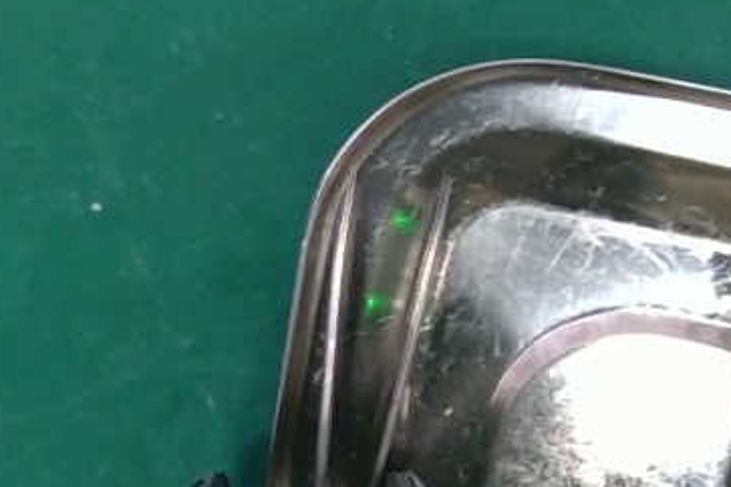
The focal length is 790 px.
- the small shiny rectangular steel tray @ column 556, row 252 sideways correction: right 4 centimeters
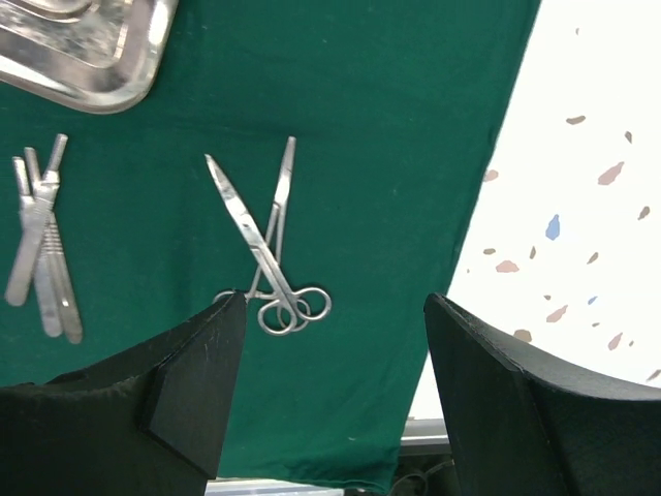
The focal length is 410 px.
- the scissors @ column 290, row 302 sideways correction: left 3 centimeters
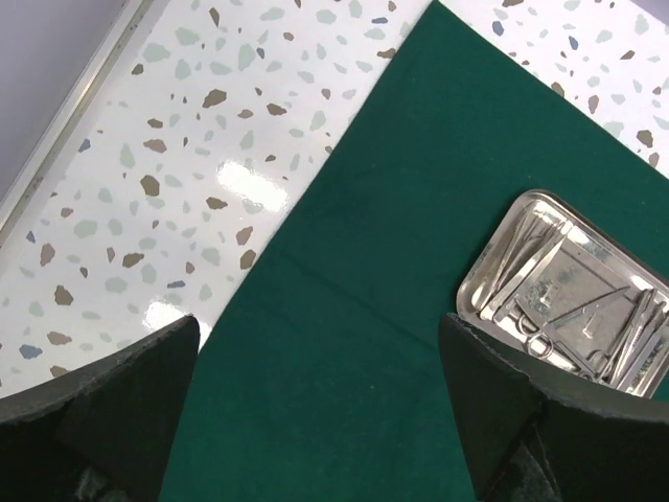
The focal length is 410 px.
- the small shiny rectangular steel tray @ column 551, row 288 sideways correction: right 23 centimeters
